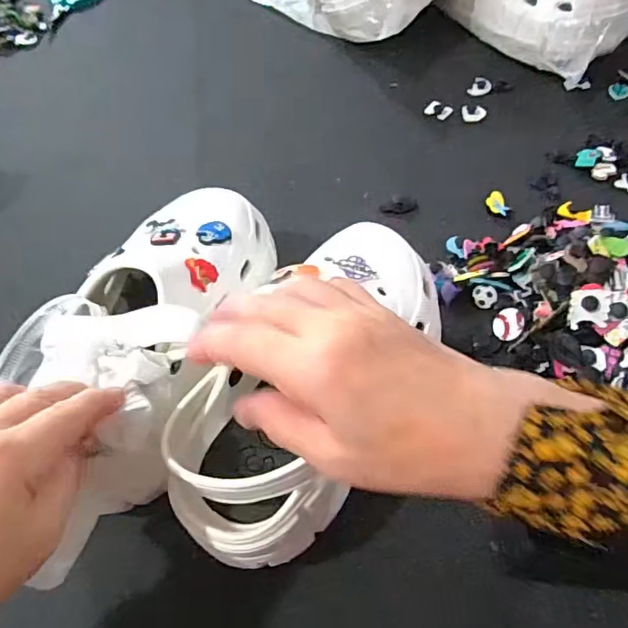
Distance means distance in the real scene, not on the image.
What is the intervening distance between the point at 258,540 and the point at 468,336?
23.2 cm

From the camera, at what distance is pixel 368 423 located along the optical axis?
190 millimetres

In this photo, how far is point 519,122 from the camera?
0.581 metres

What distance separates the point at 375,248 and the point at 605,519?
23.7cm

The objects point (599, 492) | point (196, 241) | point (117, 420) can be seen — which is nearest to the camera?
point (599, 492)

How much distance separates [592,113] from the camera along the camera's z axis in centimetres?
58.5

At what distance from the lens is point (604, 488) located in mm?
178

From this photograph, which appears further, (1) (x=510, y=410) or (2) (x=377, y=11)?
(2) (x=377, y=11)

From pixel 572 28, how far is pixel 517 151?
0.492 feet

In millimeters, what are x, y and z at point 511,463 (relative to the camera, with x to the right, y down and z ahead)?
(72, 55, 186)

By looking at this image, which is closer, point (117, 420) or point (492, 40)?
point (117, 420)

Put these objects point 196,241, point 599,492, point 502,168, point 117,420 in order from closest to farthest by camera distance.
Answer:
point 599,492 → point 117,420 → point 196,241 → point 502,168

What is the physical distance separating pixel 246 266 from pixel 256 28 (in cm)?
47.3

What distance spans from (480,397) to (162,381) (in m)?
0.198

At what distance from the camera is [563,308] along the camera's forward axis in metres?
0.405

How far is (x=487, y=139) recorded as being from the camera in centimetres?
57.2

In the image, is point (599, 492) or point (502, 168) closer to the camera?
point (599, 492)

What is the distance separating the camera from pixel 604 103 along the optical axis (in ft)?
1.949

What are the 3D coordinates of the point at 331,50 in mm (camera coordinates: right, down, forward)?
(24, -330, 692)

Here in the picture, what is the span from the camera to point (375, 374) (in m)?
0.192

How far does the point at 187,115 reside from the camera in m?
0.641

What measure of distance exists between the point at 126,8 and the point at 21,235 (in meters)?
0.427

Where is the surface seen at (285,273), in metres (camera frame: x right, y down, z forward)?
(-0.017, -0.025, 0.345)
